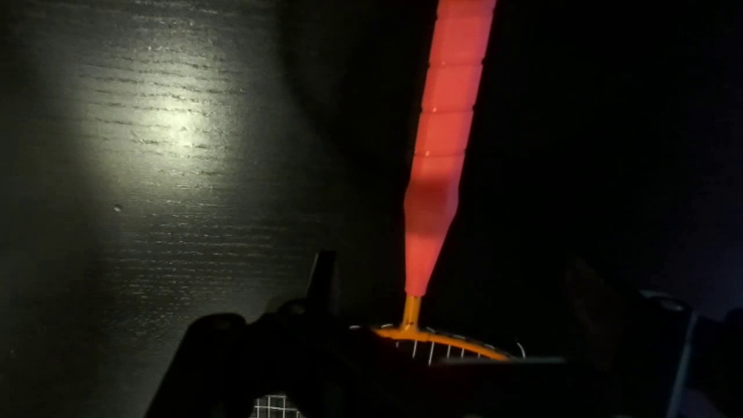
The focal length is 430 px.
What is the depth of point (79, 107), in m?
0.208
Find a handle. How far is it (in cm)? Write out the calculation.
Position in the image: (434, 182)
Endpoints: (415, 146), (463, 155)
Apparent span = √((463 − 415)² + (155 − 146)²) = 49 px
Actual span ≈ 2.3 cm
Distance from the camera = focal length × actual span ÷ apparent span = 430 × 2.3 ÷ 49 = 20.2 cm
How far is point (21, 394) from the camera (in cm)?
26.1
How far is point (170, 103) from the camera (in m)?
0.208
